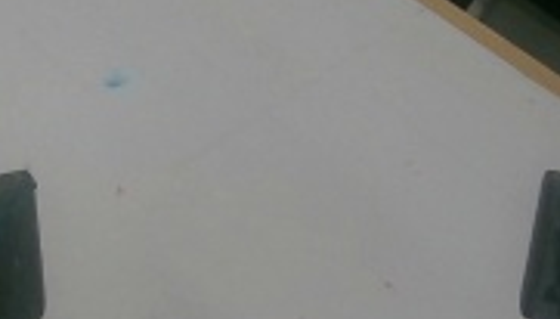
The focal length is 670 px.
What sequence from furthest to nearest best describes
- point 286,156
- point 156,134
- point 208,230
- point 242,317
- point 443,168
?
point 443,168
point 286,156
point 156,134
point 208,230
point 242,317

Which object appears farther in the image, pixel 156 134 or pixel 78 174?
pixel 156 134

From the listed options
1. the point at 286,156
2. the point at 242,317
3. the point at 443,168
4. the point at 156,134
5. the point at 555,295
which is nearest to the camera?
the point at 555,295

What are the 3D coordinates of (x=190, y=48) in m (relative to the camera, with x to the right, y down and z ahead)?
(-0.041, -0.050, 0.306)

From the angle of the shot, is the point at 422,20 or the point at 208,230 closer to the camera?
the point at 208,230

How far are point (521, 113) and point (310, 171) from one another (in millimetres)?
186

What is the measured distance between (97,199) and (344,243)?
9.3cm

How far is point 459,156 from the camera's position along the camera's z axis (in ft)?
1.109

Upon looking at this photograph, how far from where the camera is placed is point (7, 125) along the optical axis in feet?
0.728

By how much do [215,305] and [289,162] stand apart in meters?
0.086

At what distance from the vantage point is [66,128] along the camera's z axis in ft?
0.766

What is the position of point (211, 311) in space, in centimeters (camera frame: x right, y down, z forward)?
(-2.1, 4.6, 20.2)

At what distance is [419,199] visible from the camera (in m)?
0.295

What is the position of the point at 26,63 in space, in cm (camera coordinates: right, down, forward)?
(-9.6, -3.6, 25.0)

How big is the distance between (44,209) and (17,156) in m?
0.023

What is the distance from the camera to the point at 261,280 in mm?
220

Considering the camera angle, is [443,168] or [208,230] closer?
[208,230]

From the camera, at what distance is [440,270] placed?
0.872 feet

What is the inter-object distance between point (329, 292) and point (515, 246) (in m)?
0.111

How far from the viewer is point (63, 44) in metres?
0.268

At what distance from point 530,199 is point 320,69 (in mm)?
121

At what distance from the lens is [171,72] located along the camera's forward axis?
0.938 ft

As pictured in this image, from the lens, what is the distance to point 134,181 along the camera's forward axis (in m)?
0.229
